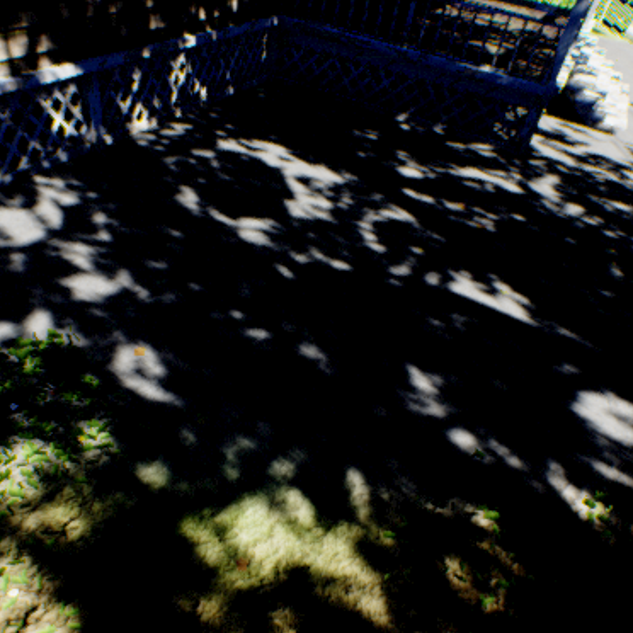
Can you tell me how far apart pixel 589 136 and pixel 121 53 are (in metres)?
9.13

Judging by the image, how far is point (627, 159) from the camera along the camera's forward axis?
436 inches

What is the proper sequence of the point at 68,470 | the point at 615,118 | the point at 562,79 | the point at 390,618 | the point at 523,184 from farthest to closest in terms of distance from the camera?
1. the point at 615,118
2. the point at 562,79
3. the point at 523,184
4. the point at 68,470
5. the point at 390,618

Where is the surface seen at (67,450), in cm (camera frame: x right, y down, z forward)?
(-172, 92, 357)

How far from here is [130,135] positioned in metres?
8.14

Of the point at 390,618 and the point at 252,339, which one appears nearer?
the point at 390,618

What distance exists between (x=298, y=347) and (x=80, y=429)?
6.51 ft

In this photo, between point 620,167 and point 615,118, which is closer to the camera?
point 620,167

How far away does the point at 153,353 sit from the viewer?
452 cm

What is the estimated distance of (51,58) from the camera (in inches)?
254

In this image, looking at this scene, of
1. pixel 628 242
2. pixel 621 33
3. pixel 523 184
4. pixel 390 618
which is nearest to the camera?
pixel 390 618

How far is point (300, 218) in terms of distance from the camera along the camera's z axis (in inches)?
273

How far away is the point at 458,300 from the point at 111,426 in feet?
12.6

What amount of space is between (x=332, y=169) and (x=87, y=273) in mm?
4261

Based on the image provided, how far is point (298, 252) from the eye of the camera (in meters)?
6.26

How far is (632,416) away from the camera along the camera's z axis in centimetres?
489

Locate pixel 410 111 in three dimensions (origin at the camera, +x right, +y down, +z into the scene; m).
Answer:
(1.68, -3.62, 10.68)

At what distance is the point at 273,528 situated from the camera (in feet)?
11.0

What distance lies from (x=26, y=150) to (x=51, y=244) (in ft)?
7.77

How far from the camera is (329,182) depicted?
313 inches

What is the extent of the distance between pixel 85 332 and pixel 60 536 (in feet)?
6.48

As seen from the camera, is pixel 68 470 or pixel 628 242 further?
pixel 628 242

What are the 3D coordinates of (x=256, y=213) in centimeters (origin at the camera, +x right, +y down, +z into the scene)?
(-75, -120, 685)
